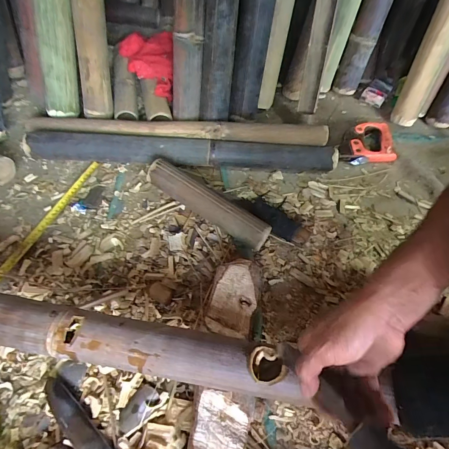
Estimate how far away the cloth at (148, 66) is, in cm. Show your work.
Edges: (167, 31), (168, 101)
Physical span ≈ 17.2 cm
Span in pixels = √((168 - 167)² + (101 - 31)²) = 70 px
Focal length ≈ 300 px
Distance = focal length × physical span / span in pixels = 300 × 17.2 / 70 = 73.7 cm
